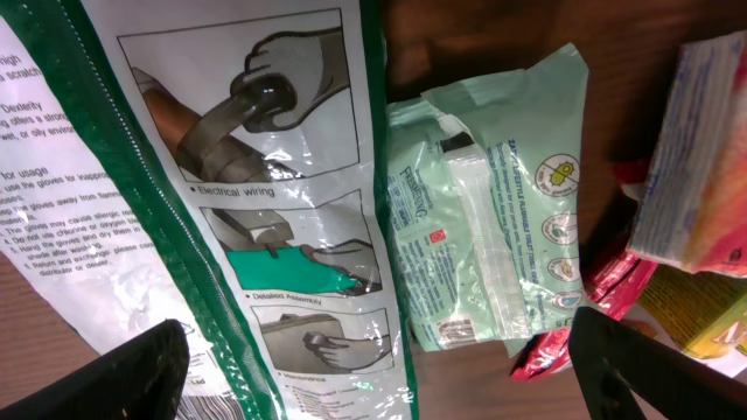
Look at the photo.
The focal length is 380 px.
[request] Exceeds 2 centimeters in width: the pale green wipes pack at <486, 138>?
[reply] yes
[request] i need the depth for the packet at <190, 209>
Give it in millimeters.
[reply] 114 millimeters
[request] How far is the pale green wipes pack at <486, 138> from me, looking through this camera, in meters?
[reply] 0.109 meters
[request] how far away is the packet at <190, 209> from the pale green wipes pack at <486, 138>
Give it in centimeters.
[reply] 9.0 centimeters
